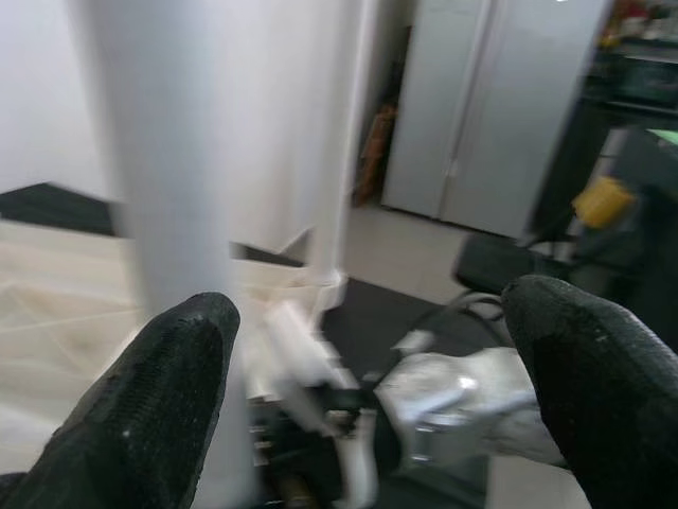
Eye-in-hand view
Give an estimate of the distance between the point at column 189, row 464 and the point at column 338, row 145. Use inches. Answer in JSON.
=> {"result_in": 14.8}
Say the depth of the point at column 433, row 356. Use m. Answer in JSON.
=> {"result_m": 0.264}
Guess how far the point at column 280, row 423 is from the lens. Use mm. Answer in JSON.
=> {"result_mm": 222}
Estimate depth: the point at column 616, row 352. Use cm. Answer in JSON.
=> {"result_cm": 6.6}
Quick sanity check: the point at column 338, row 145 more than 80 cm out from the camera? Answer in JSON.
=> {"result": false}
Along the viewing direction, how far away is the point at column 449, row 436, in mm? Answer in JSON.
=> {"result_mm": 245}
